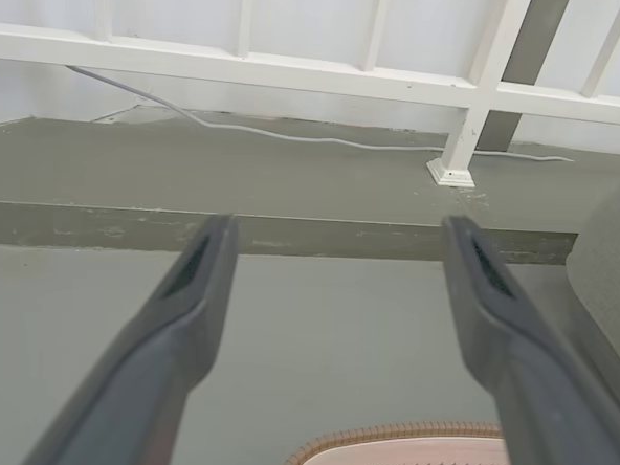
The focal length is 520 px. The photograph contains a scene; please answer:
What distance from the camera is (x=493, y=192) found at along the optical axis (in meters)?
0.915

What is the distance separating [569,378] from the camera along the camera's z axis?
0.071m

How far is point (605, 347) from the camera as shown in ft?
2.082

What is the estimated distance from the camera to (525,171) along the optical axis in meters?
1.002

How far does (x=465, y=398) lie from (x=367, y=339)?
0.143 m

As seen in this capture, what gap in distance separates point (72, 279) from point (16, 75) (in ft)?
1.217

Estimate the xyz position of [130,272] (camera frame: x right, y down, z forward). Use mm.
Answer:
(-251, 56, 729)

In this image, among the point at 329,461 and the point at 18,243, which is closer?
the point at 329,461

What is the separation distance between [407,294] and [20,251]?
56.0 cm

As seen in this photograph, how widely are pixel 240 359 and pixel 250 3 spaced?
47.5 cm

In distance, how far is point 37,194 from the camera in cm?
71.5

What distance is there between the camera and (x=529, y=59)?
3.213 feet

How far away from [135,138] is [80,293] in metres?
0.305

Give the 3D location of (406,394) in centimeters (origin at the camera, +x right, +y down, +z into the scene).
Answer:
(12.0, 19.9, 64.1)

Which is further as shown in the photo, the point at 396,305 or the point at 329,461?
the point at 396,305

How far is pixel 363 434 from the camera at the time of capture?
0.438m

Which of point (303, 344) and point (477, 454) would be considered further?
point (303, 344)

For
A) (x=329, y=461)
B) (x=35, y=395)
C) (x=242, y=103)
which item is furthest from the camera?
(x=242, y=103)

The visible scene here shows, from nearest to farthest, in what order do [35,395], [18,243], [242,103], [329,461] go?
[329,461], [35,395], [18,243], [242,103]

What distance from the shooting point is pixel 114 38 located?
71.6 centimetres

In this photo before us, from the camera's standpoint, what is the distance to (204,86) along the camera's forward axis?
984 mm

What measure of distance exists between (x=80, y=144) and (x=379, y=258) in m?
0.519

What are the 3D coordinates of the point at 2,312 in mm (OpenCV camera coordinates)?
(-381, 99, 645)
